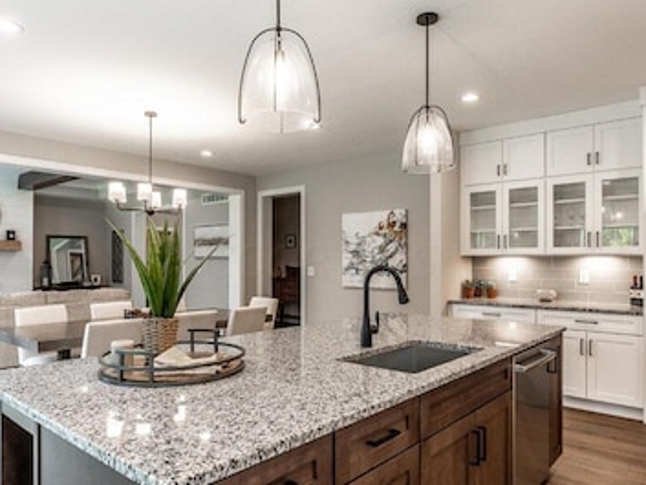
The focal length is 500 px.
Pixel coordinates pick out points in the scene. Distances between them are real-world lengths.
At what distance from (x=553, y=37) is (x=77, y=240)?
9820 mm

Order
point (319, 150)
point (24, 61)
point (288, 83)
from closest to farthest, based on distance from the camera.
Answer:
point (288, 83), point (24, 61), point (319, 150)

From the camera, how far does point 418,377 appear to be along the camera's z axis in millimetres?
1673

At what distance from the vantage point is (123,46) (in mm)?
3052

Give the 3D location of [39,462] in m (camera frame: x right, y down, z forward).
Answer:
(-0.78, 0.61, 1.34)

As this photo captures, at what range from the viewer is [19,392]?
4.77ft

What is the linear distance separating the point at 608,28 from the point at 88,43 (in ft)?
9.87

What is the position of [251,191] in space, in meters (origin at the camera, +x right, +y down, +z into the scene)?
(-1.05, -0.74, 7.34)

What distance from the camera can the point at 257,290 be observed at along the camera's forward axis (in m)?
7.20

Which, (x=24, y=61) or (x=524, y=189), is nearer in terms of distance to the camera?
(x=24, y=61)

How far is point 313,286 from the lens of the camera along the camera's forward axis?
6.62 metres

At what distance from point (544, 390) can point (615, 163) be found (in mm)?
2573

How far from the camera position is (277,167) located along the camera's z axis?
22.1 ft

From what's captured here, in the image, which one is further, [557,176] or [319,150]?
[319,150]

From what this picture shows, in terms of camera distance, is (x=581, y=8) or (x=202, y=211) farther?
(x=202, y=211)

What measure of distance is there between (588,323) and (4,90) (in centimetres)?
492

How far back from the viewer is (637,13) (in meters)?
2.70

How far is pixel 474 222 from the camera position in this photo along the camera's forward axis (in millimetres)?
5075

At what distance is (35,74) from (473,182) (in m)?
3.88

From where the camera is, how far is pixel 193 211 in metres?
8.55

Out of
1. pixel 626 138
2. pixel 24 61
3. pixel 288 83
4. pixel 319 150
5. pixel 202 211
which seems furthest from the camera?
pixel 202 211

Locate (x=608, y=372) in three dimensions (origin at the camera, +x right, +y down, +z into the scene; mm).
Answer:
(2284, 1046, 3961)

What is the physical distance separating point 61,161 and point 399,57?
3.82 metres
